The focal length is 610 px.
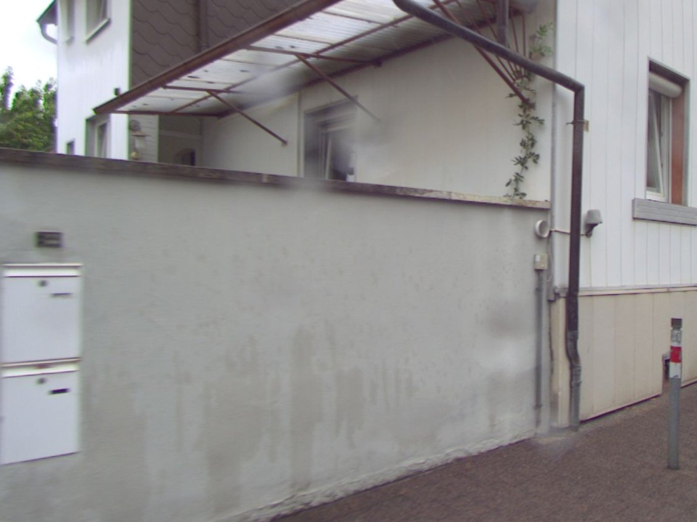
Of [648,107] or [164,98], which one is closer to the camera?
[648,107]

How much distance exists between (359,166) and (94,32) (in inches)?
147

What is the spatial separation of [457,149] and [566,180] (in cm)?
106

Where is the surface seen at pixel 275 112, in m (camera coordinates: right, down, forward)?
(-0.86, -1.74, 7.62)

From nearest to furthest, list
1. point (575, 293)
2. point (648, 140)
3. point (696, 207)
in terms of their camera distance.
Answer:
point (575, 293)
point (648, 140)
point (696, 207)

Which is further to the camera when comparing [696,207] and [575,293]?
[696,207]

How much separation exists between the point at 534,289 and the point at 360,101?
290 cm

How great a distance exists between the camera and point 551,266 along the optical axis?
4.47m

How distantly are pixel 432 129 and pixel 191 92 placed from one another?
10.7 feet

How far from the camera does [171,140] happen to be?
10478 millimetres

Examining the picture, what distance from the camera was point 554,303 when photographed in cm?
445

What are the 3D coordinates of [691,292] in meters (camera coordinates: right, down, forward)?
(3.45, 0.31, 5.75)

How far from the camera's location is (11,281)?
9.01 feet

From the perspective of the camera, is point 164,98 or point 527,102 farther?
point 164,98

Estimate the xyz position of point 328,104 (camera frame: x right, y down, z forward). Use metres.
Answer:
(-0.20, -1.64, 6.71)

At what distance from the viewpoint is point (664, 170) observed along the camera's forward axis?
601 cm

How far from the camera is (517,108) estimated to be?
4.72m

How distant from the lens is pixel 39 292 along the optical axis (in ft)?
9.18

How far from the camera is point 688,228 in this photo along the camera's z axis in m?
5.79

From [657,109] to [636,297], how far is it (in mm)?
2197

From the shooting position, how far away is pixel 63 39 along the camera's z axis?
281cm

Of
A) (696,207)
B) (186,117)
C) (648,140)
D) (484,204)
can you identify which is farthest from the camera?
(186,117)

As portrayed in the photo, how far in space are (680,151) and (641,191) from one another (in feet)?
3.89
